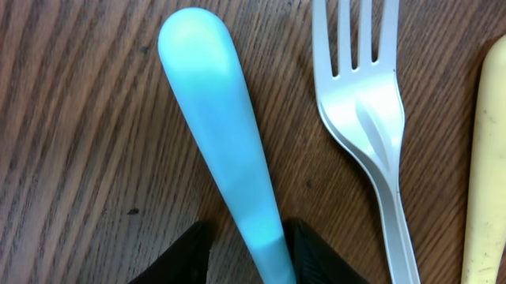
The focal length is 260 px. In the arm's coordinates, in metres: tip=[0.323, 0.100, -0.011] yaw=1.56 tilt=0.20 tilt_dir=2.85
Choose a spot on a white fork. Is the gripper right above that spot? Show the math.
White fork: pixel (360, 109)
Where the gripper would land: (250, 233)
Offset right in the image: about 0.038 m
Offset up in the image: about 0.046 m
Image right, in the arm's axes = (cos(yaw), sin(yaw)) = (cos(1.56), sin(1.56)) = (0.011, 1.000)
Image up, in the arm's axes = (-sin(yaw), cos(yaw)) = (-1.000, 0.011)
Move = offset right * image right + offset up * image up = 0.038 * (0.011, 1.000) + 0.046 * (-1.000, 0.011) = (-0.046, 0.039) m
Goal = tip + move = (0.323, 0.100) + (-0.046, 0.039) = (0.277, 0.139) m
Distance to move = sqrt((-0.046)^2 + 0.039^2) = 0.060 m
Lined up (within 0.02 m)? 0.060 >= 0.02, so no
